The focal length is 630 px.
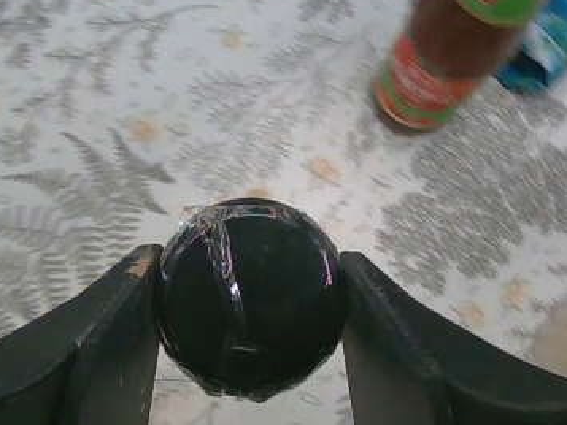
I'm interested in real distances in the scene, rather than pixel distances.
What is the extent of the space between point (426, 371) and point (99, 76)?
0.330 meters

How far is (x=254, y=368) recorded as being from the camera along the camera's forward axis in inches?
4.94

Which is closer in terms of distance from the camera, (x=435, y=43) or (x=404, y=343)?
(x=404, y=343)

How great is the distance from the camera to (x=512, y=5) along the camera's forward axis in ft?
0.801

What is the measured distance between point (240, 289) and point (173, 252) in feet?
0.052

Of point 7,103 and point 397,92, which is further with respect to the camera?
point 7,103

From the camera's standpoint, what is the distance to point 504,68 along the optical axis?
38.6 centimetres

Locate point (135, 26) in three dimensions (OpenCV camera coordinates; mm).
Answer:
(-91, -115, 375)

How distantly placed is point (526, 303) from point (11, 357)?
12.98 inches

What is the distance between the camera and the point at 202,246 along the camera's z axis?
0.416 ft

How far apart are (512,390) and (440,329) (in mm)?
27

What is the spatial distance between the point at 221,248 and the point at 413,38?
203mm

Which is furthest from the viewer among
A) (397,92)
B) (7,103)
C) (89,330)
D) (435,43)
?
(7,103)

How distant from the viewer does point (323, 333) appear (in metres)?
0.129

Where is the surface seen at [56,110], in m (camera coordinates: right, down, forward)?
(-0.134, -0.060, 0.359)

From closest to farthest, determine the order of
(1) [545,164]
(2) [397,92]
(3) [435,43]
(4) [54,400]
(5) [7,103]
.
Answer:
1. (4) [54,400]
2. (3) [435,43]
3. (2) [397,92]
4. (5) [7,103]
5. (1) [545,164]

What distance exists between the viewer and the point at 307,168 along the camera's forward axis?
365 mm

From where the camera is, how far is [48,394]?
71mm

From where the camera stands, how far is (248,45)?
379mm

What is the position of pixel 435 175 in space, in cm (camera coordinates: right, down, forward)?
(9.0, -2.2, 37.2)

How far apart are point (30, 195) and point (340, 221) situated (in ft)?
0.580

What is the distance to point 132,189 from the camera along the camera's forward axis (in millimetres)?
353

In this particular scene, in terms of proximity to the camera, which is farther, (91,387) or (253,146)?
(253,146)
